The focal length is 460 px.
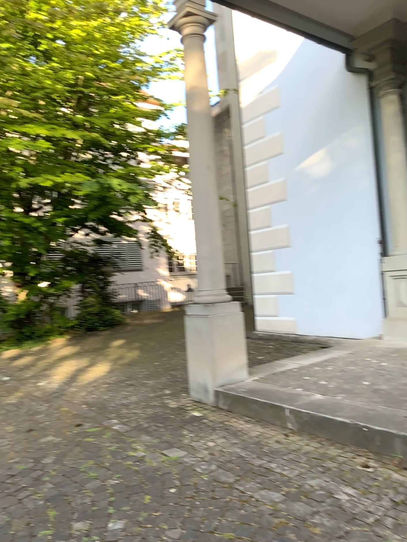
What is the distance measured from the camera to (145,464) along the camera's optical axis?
299cm

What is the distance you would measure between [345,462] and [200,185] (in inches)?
108

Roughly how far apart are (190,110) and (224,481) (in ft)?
11.0

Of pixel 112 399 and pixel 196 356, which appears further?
pixel 112 399

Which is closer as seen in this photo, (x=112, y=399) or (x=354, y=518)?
(x=354, y=518)

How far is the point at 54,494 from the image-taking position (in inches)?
107

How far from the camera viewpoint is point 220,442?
3.25 metres

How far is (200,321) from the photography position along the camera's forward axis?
4275mm

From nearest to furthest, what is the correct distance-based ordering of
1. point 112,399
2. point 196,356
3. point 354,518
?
point 354,518 → point 196,356 → point 112,399

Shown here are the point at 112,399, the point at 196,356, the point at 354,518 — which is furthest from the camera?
the point at 112,399

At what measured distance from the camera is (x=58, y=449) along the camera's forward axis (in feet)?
11.2

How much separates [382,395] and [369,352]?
1.52m

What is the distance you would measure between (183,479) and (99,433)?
1.17 metres

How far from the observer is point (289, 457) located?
2.89 m

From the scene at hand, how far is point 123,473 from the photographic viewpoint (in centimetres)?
290

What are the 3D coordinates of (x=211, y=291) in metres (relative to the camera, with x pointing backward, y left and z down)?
(-4.40, -0.08, 0.20)

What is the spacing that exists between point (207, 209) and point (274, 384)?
5.71 ft

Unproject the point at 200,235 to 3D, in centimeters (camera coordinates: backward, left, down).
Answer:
(-447, 2, -35)

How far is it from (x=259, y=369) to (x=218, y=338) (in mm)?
732

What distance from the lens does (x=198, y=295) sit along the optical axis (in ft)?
14.5

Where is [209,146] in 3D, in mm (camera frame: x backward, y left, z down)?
(-4471, -60, -1212)

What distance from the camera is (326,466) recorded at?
2724 millimetres
